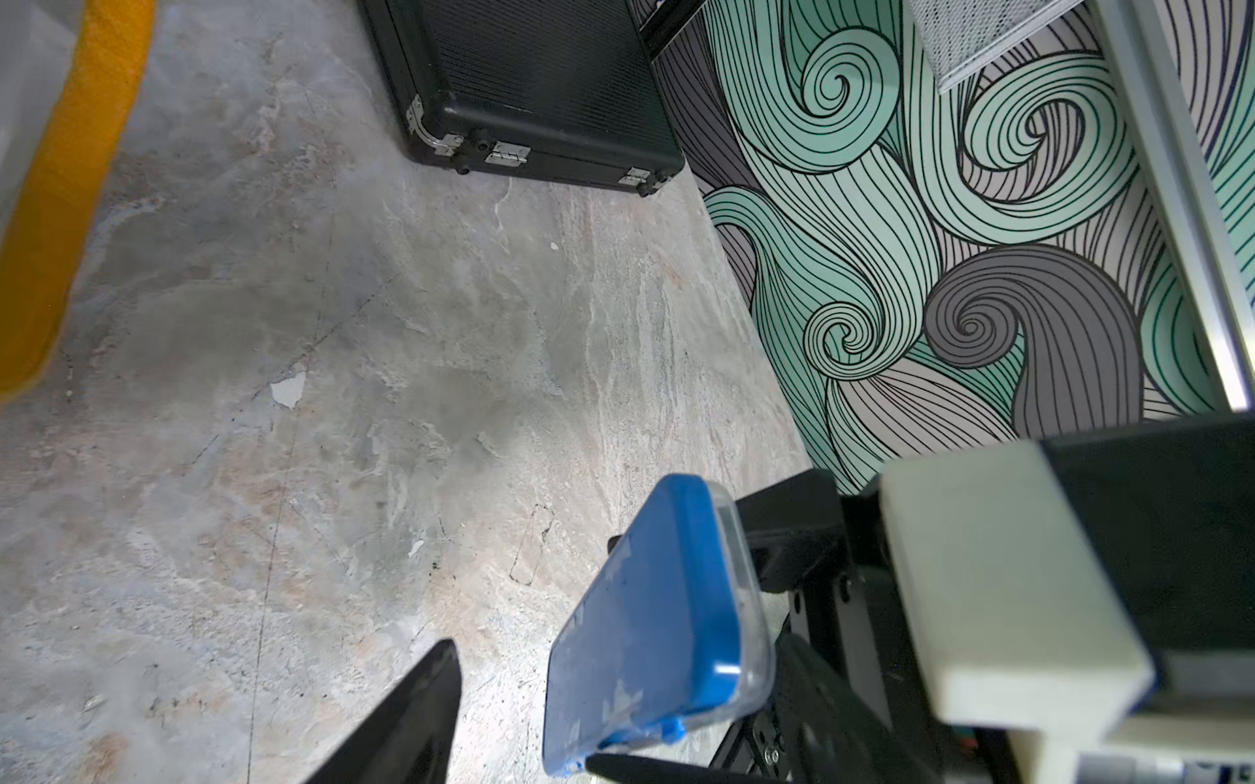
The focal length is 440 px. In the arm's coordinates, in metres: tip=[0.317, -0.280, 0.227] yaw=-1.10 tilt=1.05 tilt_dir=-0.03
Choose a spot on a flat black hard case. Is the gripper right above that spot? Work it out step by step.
Flat black hard case: pixel (531, 83)
Where the gripper would land: (372, 618)
Gap right in the picture ≈ 0.030 m
Gap up in the picture ≈ 0.373 m
Picture right, in the arm's axes = (cos(yaw), sin(yaw)) = (cos(-1.10), sin(-1.10)) = (0.454, -0.891)
Picture up, in the arm's axes = (-sin(yaw), cos(yaw)) = (0.891, 0.454)
Move = gap right × picture right + gap up × picture up = 0.030 × (0.454, -0.891) + 0.373 × (0.891, 0.454) = (0.346, 0.143) m
Target = tip + move = (0.317, -0.280) + (0.346, 0.143) = (0.663, -0.137) m
Distance to move = √(0.346² + 0.143²) = 0.374 m
Lined up (within 0.02 m)? 0.374 ≥ 0.02, so no
